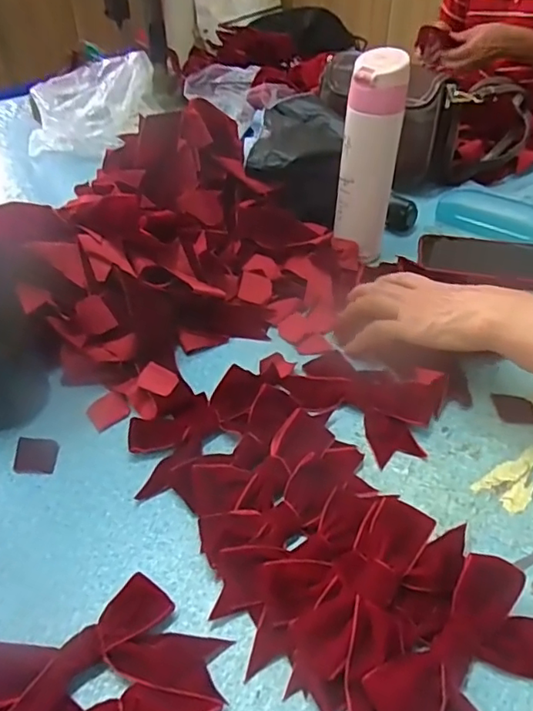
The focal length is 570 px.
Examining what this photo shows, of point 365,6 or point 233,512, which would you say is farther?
point 365,6

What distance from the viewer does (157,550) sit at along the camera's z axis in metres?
0.404

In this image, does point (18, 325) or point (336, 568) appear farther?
point (18, 325)

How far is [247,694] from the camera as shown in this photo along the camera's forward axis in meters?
0.336

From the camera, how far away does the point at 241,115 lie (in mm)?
879

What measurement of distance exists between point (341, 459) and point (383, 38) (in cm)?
232.0

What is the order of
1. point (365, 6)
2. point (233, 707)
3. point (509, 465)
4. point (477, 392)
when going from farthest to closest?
point (365, 6)
point (477, 392)
point (509, 465)
point (233, 707)

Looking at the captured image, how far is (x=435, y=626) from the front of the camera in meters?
0.357

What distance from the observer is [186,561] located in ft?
1.305

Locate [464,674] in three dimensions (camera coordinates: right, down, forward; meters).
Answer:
(0.117, 0.188, 0.336)

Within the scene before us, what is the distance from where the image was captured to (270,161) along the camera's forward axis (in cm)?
63.3

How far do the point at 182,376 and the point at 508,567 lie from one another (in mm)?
306

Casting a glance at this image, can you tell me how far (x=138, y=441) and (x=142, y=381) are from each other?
0.204 ft

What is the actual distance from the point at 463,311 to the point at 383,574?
0.757ft

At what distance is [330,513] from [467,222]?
18.08 inches

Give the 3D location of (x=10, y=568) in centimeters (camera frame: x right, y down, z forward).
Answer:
(-17.8, 14.8, 39.4)

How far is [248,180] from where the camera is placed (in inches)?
24.76

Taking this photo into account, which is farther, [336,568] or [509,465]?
[509,465]

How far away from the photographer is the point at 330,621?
34.9 centimetres

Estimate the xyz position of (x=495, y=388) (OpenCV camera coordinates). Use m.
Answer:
(0.210, 0.030, 0.521)

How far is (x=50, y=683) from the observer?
327 mm

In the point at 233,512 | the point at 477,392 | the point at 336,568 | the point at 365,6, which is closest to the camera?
the point at 336,568

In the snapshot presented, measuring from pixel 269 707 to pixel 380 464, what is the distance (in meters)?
0.197
